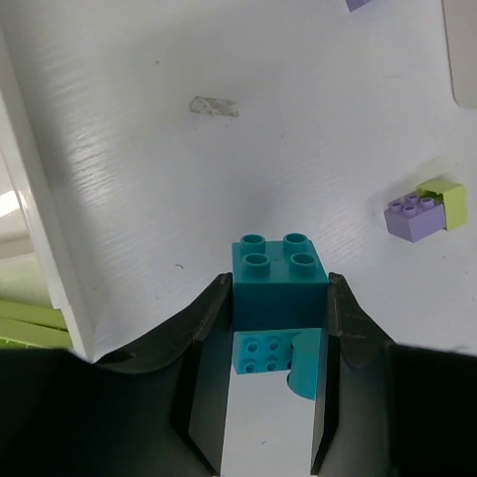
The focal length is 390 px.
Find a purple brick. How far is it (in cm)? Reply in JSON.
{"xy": [414, 218], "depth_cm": 28.0}
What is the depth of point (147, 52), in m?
0.221
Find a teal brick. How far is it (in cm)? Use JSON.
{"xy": [279, 277], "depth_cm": 13.2}
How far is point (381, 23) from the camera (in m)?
0.265
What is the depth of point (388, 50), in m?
0.272
